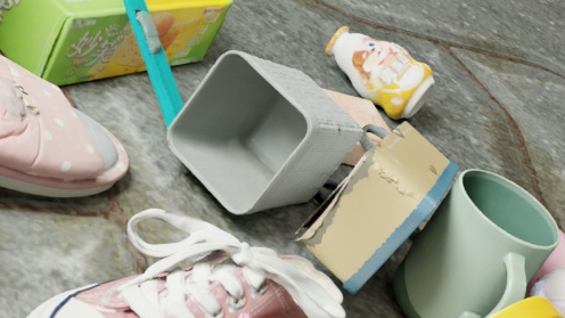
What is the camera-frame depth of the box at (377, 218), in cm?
73.0
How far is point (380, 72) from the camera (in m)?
1.00
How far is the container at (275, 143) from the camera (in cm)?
77.6
